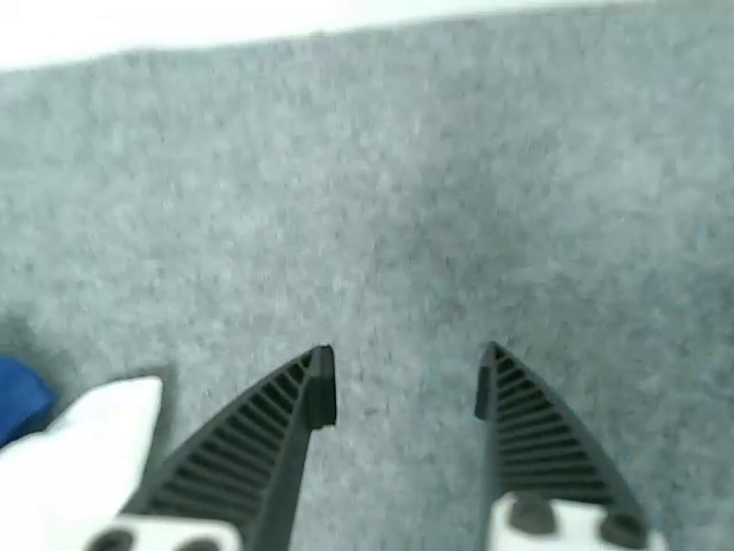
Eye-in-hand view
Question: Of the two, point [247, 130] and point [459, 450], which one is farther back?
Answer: point [247, 130]

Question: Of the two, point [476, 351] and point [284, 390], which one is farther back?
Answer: point [476, 351]

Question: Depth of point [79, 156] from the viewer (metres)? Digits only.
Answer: 0.292

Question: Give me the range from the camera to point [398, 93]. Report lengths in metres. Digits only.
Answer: 0.299

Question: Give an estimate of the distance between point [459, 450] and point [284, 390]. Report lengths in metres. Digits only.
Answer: 0.161

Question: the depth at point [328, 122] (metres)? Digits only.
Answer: 0.295

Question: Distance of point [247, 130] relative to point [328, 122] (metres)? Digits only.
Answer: 0.046

